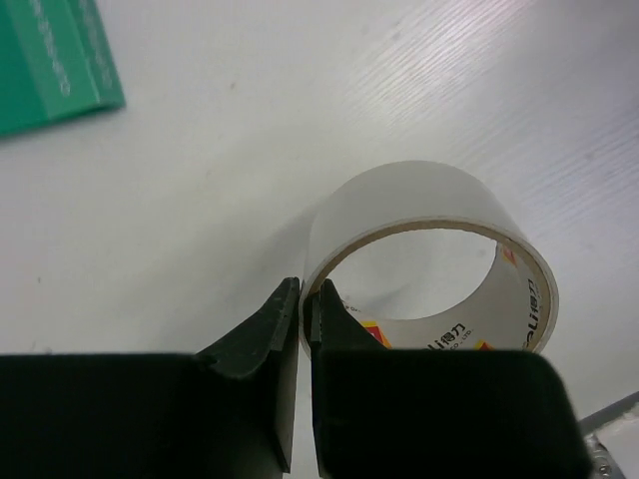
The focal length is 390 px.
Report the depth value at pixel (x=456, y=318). 16.9 cm.
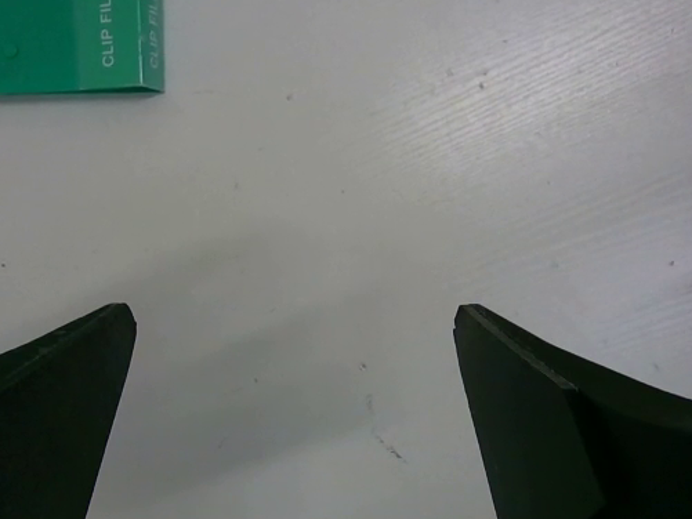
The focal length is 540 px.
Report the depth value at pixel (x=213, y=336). 30.1 cm.
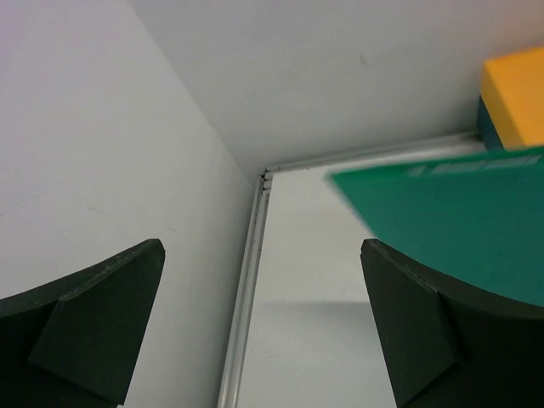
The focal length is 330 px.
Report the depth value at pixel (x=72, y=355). 8.2 cm.
